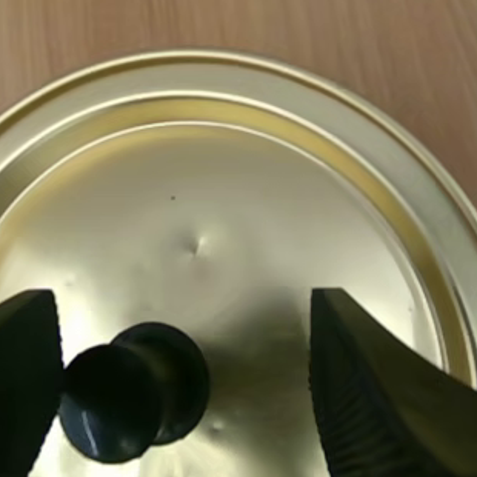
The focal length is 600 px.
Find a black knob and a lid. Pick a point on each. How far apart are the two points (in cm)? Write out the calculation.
Black knob: at (134, 394), depth ≈ 11.9 cm
Lid: at (291, 202), depth ≈ 14.1 cm
Offset in the image plane ≈ 4.9 cm
Depth offset = 14.1 - 11.9 = 2.2 cm
Distance = √(offset in the image plane² + depth offset²) = √(4.9² + 2.2²) = 5.4 cm
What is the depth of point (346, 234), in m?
0.138
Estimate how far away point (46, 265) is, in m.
0.154
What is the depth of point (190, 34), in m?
0.236
